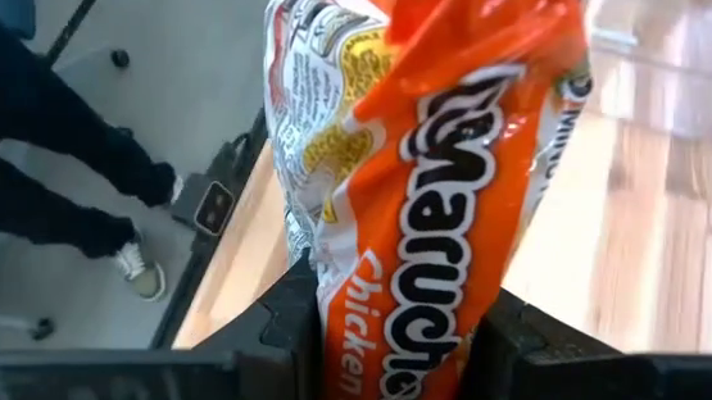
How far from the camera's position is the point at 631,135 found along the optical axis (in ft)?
1.245

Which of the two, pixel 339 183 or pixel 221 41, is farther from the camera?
pixel 221 41

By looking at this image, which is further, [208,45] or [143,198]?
[208,45]

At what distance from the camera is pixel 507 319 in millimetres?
70

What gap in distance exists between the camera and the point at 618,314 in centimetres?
32.6

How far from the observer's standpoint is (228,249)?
0.390 m

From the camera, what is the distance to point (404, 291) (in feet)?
0.213

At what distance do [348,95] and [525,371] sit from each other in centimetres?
4.8

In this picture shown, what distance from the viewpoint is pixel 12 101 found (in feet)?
2.429

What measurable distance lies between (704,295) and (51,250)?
1707 millimetres

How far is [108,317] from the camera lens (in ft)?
4.188

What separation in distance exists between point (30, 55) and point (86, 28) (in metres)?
1.214

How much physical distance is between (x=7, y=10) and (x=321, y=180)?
140.8cm

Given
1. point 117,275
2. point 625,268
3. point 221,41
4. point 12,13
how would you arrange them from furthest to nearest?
1. point 221,41
2. point 117,275
3. point 12,13
4. point 625,268

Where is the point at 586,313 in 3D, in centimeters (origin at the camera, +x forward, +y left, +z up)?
(33.0, -18.0, -8.9)

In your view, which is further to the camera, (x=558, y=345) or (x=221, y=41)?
(x=221, y=41)

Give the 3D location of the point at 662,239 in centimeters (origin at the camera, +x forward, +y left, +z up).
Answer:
(34.3, -24.8, -3.2)

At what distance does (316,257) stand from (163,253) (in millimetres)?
1357

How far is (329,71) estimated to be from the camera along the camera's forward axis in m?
0.065

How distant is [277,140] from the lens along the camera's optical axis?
83 millimetres

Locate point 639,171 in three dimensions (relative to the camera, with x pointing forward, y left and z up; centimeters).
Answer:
(36.6, -24.6, 2.5)

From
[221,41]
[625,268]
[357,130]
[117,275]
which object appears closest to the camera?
[357,130]

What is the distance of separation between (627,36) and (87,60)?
191.0 cm
